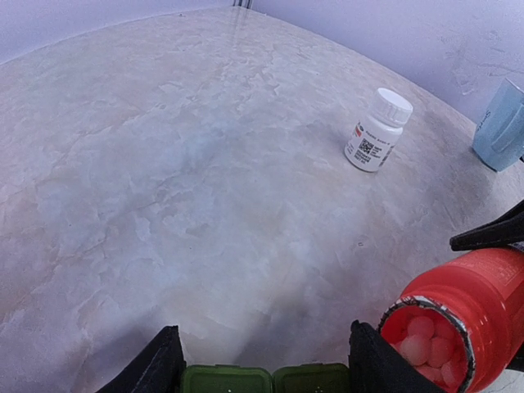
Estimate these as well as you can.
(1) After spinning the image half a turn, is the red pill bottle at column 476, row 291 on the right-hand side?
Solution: No.
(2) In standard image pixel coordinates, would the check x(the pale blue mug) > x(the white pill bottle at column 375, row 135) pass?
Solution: Yes.
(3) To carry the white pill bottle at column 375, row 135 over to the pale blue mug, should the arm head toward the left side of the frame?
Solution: No.
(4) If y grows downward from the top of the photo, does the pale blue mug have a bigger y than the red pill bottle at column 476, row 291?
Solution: No.
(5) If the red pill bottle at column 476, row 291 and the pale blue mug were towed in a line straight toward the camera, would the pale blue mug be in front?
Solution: No.
